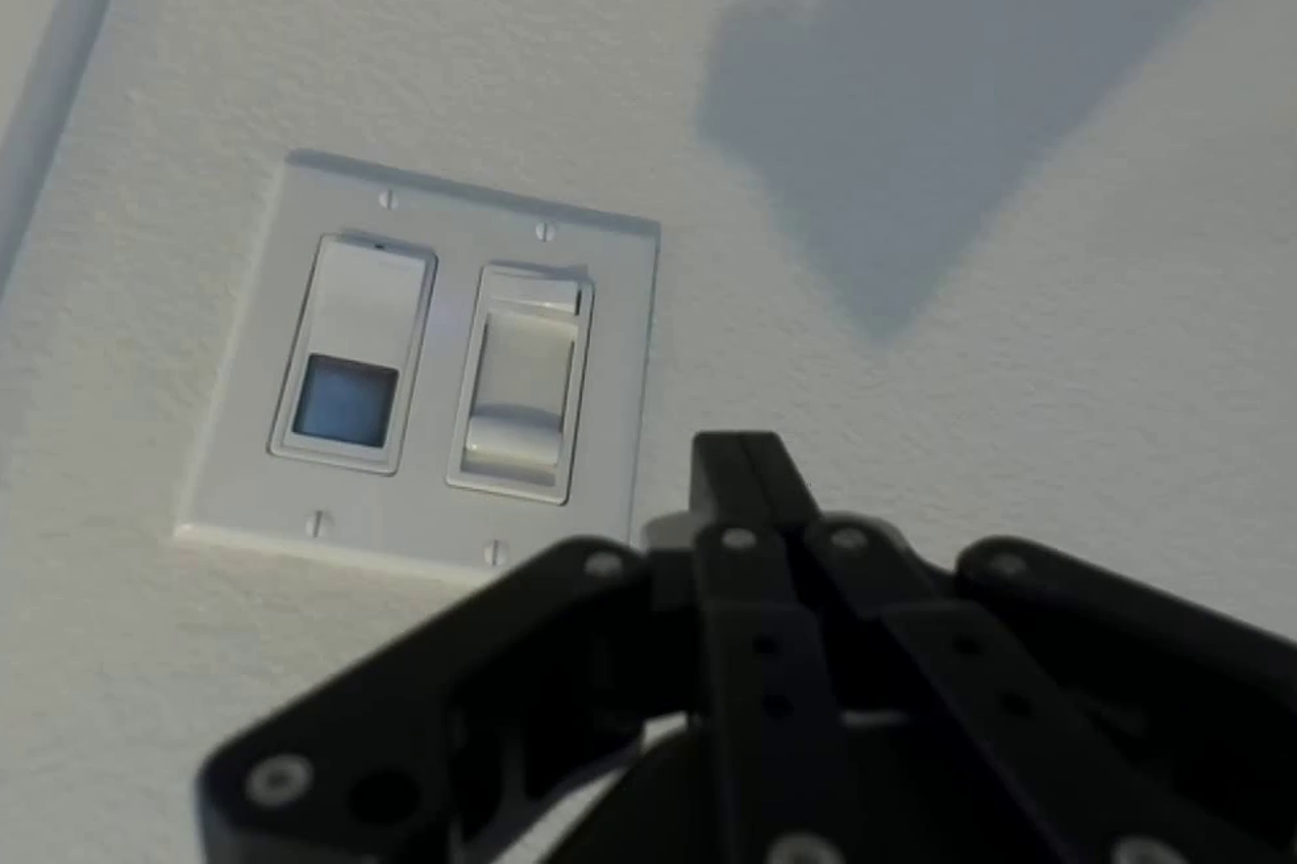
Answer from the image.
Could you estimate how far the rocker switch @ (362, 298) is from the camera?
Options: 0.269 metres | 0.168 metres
0.269 metres
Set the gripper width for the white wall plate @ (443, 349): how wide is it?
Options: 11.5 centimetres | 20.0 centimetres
11.5 centimetres
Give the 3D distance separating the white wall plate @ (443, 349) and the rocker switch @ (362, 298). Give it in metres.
0.027 metres
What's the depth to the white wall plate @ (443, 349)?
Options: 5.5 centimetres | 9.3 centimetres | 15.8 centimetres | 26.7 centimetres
26.7 centimetres
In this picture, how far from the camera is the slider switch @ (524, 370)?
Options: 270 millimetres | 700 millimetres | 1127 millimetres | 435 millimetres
270 millimetres
